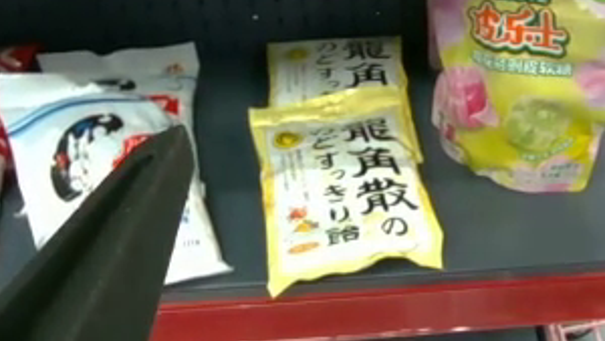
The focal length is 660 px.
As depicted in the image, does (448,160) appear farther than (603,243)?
Yes

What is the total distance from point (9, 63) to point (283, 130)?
0.264 m

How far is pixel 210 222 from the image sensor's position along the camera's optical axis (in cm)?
48.8

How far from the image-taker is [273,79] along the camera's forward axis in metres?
0.602

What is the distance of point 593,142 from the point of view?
463 mm

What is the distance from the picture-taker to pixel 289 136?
0.535 meters

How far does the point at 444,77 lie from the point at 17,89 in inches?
12.48

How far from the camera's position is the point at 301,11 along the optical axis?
622mm

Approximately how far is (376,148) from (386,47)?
13.2 centimetres

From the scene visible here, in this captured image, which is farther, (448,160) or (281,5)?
(281,5)

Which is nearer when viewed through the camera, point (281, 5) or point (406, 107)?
point (406, 107)

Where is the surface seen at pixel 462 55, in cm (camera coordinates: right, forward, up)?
(11.7, 47.8, 8.4)

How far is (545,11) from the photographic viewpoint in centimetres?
41.9

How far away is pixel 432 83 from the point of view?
593mm

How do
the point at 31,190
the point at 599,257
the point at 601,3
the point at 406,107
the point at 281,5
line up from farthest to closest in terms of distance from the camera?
the point at 281,5
the point at 406,107
the point at 31,190
the point at 599,257
the point at 601,3

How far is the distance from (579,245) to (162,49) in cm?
39.6

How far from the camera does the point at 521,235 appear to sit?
18.52 inches

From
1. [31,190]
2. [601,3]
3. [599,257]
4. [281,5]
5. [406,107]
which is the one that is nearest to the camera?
[601,3]

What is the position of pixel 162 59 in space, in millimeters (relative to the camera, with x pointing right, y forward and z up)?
(-123, 628, 99)

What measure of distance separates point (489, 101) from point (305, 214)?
15.5cm

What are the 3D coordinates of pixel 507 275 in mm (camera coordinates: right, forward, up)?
(143, 451, -74)

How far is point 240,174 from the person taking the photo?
0.539 metres

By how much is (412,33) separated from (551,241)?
256 millimetres
